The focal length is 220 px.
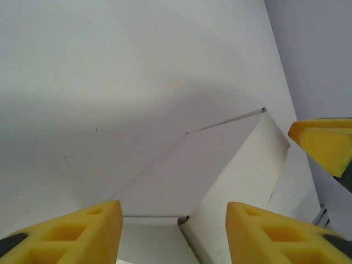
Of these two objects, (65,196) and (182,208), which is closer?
(182,208)

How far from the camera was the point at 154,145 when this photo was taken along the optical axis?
22.2cm

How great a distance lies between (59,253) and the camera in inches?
2.30

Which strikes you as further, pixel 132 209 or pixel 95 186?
pixel 95 186

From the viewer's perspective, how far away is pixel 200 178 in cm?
12.6

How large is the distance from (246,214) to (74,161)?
0.132 m

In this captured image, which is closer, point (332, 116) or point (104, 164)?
point (104, 164)

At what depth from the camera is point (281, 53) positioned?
70.6 centimetres

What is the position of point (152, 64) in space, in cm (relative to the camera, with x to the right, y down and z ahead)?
(-2.5, -7.8, 24.6)

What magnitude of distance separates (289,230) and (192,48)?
0.956 feet

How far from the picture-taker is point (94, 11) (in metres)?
0.204

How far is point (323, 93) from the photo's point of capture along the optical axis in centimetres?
63.5

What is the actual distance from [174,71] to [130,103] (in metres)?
0.091

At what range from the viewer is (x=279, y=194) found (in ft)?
1.435

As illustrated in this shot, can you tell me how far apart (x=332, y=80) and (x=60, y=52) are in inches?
28.13

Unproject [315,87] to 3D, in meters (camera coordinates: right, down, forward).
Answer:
(0.429, -0.134, 0.648)

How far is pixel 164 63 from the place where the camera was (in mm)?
262

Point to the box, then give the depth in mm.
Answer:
[231, 171], 127 mm
